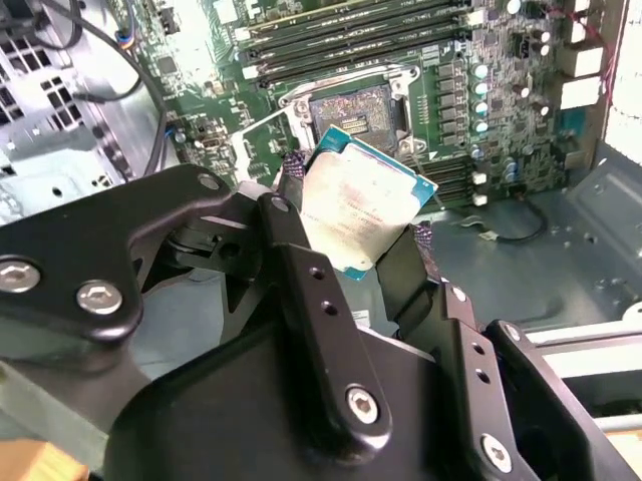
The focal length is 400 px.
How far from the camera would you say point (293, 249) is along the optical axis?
9.0 cm

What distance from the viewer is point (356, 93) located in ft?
0.935

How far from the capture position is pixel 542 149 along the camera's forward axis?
12.16 inches

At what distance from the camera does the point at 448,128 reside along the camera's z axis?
295 mm

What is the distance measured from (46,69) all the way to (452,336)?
326 mm

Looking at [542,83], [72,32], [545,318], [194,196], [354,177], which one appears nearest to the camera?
[194,196]

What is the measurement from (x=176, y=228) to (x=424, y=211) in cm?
27.5

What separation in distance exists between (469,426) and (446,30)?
0.262m

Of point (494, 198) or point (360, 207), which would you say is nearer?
point (360, 207)

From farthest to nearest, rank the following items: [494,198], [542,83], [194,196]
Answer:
[494,198]
[542,83]
[194,196]

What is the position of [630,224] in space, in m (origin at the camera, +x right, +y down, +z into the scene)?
(0.178, -0.008, 0.225)

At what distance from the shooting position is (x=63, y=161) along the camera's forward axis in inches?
9.27

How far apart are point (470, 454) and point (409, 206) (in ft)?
0.302

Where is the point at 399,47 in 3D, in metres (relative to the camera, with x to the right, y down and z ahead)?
(0.054, -0.129, 0.268)

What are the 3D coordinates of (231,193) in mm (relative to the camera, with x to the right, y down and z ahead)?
(-24, -12, 109)

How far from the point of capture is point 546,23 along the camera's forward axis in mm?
255

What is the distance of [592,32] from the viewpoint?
0.244 metres

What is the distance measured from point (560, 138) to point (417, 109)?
0.112 m

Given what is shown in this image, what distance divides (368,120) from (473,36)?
87mm

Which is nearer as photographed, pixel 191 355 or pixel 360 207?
pixel 360 207

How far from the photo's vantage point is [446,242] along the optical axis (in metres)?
0.315

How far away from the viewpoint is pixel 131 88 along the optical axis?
0.292 meters

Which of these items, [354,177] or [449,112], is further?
[449,112]
